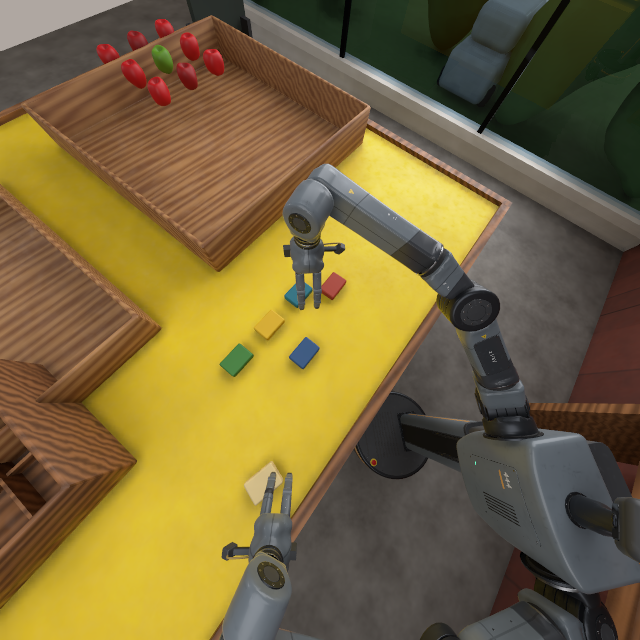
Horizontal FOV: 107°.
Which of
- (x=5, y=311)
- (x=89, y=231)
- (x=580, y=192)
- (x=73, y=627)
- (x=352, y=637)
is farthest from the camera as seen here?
(x=580, y=192)

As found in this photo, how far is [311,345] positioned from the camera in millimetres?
1112

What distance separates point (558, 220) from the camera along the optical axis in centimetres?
289.0

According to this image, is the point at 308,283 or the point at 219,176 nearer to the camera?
the point at 308,283

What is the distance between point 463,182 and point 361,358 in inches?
54.74

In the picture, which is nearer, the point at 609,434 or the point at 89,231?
the point at 89,231

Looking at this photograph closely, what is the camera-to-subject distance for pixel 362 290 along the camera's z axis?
49.97 inches

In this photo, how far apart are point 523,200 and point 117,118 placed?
412.7cm

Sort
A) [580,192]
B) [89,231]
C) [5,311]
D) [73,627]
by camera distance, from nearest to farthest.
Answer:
1. [73,627]
2. [5,311]
3. [89,231]
4. [580,192]

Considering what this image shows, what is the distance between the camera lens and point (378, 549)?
5.634 ft

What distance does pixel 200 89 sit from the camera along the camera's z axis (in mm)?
1677

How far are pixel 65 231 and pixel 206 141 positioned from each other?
959 millimetres

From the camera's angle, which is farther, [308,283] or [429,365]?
[429,365]

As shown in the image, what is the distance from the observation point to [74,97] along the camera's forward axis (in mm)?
1361

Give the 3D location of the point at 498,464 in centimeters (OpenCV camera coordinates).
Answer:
(48.8, 39.5, 64.4)

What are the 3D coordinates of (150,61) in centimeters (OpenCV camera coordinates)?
(-109.3, -166.7, 152.0)

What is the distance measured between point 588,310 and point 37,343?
436.3 cm

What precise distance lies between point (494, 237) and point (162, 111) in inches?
130.57

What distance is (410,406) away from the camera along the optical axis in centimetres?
180.6

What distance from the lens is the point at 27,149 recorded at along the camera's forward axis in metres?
1.419

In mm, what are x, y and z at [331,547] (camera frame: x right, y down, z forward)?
(83, 1642, 1702)

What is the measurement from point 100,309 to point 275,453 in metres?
1.060

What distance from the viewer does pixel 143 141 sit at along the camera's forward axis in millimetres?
1481
